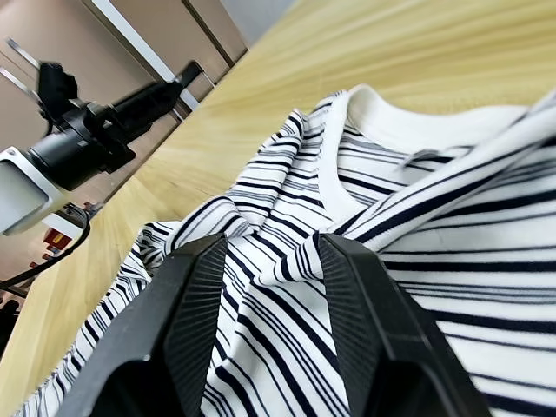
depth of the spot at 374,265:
72 millimeters
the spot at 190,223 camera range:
184 millimeters
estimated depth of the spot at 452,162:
97 millimeters
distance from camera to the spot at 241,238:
184 millimeters
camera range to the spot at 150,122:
241 millimeters
